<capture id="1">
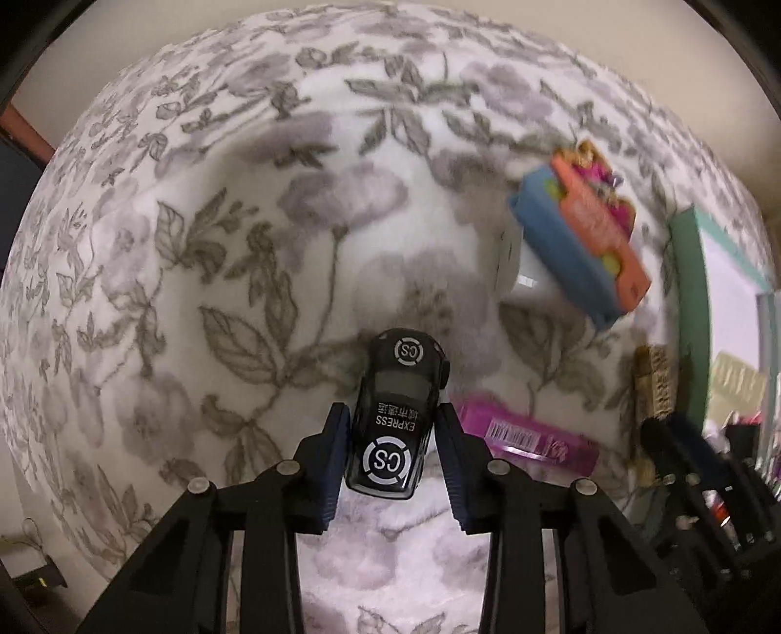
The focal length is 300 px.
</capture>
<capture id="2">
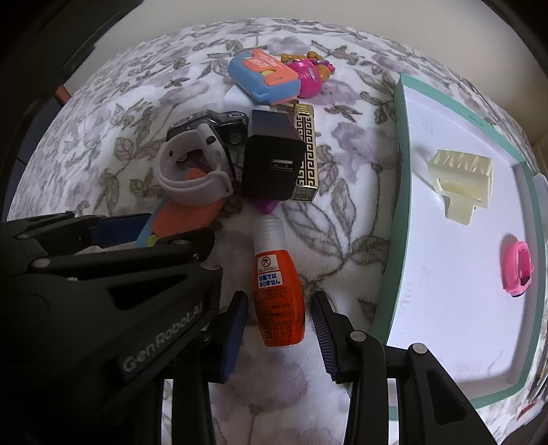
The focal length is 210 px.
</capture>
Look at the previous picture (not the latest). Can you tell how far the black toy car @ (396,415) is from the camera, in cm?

~10.4 centimeters

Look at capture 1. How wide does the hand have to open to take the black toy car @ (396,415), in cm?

~3.0 centimeters

